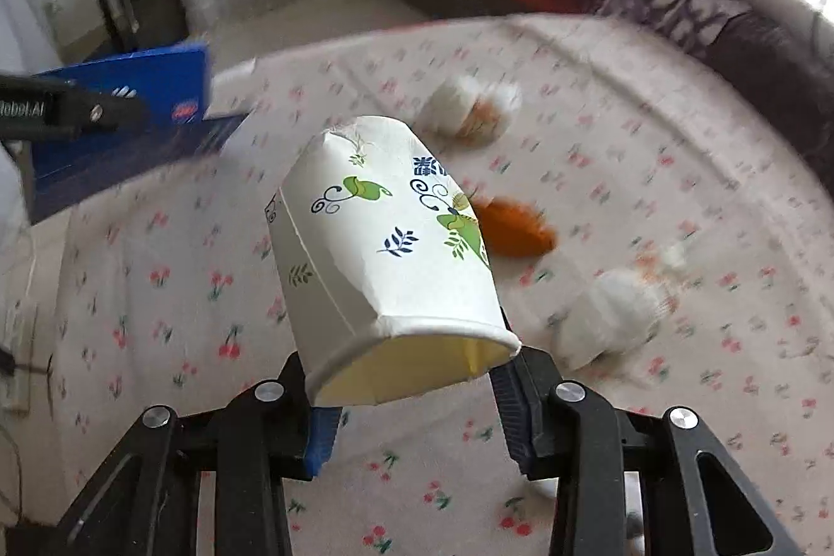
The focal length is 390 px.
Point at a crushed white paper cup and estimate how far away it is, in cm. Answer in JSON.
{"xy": [385, 253], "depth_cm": 7.5}
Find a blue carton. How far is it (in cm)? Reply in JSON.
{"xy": [170, 86], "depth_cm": 15.7}
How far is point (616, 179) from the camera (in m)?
0.23
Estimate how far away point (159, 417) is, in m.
0.06
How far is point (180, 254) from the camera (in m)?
0.19
